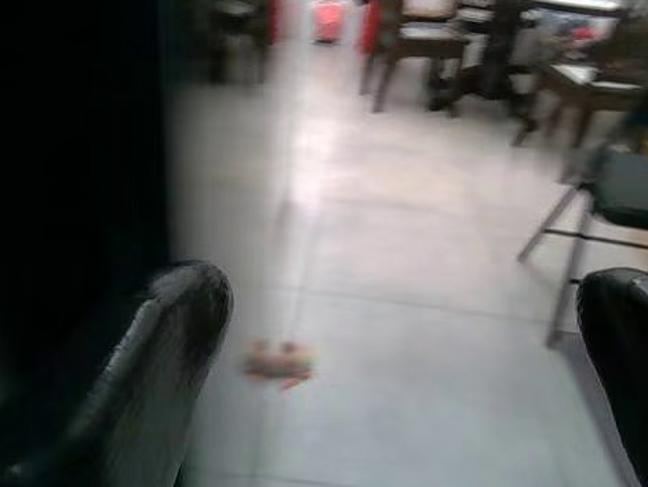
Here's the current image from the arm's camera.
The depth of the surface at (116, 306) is 77 millimetres.
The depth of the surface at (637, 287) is 84 millimetres.
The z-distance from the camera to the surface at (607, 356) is 91 millimetres.
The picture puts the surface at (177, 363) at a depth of 80 millimetres.
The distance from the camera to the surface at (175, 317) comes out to 80 millimetres.
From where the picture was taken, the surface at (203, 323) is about 92 millimetres away.
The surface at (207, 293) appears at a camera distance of 95 millimetres.
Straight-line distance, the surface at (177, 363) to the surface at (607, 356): 70 millimetres.
